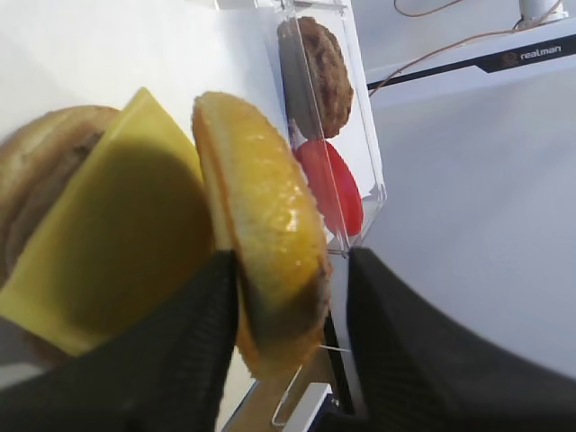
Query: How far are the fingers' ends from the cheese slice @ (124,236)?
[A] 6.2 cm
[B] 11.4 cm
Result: A
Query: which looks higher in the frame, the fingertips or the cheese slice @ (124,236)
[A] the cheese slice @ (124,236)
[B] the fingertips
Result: A
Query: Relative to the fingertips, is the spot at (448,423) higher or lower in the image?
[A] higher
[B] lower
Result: B
